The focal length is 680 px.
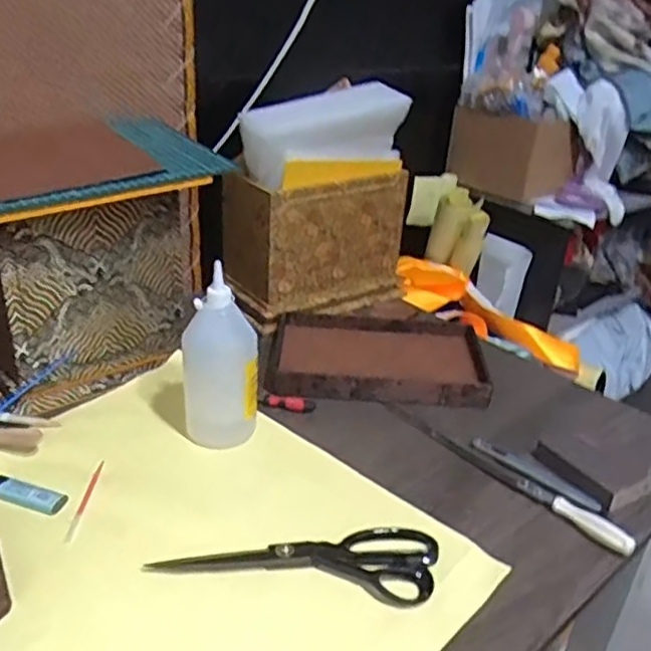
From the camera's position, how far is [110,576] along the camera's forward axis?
575 millimetres

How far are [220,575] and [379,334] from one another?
0.447m

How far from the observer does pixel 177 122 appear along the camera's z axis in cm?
89.7

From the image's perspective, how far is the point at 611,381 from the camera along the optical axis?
151.1cm

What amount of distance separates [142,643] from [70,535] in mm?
126

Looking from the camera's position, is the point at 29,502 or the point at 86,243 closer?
the point at 29,502

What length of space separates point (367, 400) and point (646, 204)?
34.75 inches

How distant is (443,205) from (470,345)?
0.428 meters

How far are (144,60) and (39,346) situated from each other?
372mm

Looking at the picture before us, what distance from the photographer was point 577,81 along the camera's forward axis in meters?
1.228

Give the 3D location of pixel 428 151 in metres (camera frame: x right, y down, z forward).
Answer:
(0.227, -0.384, 1.495)

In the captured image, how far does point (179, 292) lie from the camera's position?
0.818m

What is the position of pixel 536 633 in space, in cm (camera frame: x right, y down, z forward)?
(16.9, 24.7, 54.4)

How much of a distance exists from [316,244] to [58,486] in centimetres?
45.9

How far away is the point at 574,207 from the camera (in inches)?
50.26

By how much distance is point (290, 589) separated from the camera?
56.7 cm

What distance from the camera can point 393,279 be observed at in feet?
3.427

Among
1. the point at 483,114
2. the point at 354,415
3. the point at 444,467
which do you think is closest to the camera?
the point at 444,467

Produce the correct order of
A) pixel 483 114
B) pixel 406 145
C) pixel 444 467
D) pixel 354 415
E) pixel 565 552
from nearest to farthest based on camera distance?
pixel 565 552 → pixel 444 467 → pixel 354 415 → pixel 483 114 → pixel 406 145

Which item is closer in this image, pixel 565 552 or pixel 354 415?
pixel 565 552

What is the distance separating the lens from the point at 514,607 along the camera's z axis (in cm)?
56.3

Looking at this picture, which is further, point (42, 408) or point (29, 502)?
point (42, 408)

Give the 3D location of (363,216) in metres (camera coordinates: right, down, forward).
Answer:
(0.054, -0.156, 0.970)
